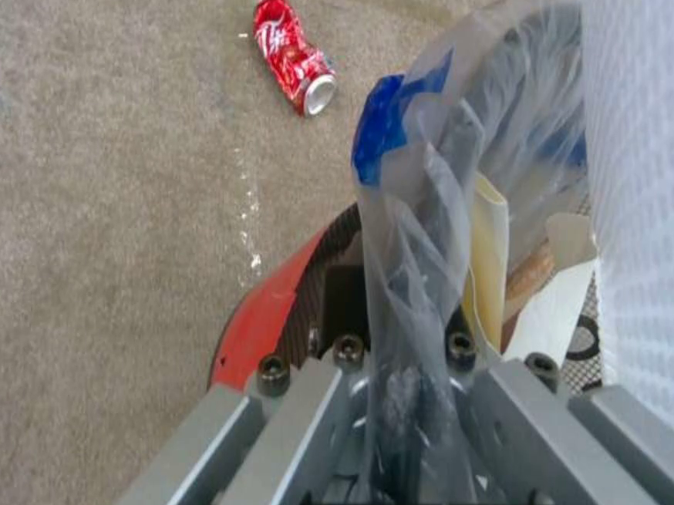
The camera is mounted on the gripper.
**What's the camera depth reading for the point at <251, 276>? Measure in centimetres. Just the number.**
44.4

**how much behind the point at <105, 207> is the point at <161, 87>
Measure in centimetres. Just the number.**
6.3

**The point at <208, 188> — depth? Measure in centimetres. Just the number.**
45.9

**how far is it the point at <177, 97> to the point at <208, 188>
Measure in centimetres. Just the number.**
10.3

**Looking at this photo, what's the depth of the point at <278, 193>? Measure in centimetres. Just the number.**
48.7

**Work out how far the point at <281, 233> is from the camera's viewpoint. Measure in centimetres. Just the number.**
47.3

